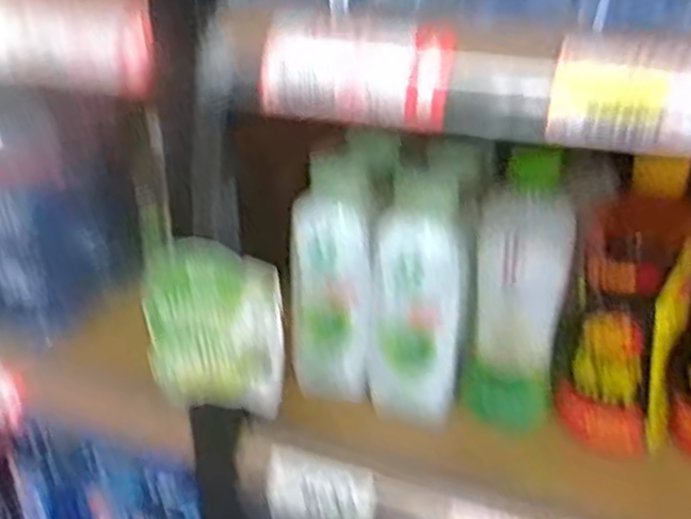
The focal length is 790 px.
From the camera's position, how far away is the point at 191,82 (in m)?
0.41

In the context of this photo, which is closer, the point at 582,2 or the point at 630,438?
the point at 582,2

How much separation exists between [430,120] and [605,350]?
8.22 inches

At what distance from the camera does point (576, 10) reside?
0.38 metres

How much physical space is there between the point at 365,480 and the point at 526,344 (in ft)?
0.43

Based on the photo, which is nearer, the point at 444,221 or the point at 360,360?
the point at 444,221

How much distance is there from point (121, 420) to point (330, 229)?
0.25 metres

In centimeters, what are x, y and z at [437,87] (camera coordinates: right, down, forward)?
(4.2, -7.9, 36.6)

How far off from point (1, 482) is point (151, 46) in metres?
0.50

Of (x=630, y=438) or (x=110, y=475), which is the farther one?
(x=110, y=475)

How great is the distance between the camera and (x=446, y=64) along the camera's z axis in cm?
36.3

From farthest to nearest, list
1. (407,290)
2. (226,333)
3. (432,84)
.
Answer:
(407,290), (226,333), (432,84)

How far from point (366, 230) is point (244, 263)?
11.1 cm

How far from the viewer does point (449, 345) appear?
1.692ft

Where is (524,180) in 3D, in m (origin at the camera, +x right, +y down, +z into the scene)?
(0.107, -0.047, 0.477)

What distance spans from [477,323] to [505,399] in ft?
0.18

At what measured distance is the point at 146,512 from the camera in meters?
0.64

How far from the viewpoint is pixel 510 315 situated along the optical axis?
494 millimetres

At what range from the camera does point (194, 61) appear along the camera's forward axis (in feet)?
1.33

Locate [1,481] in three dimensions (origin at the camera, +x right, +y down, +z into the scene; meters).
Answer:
(-0.317, 0.205, 0.722)

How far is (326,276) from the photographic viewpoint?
52.0cm

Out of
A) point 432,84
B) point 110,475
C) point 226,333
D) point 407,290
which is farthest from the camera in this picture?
point 110,475

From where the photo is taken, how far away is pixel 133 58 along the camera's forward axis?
421 mm
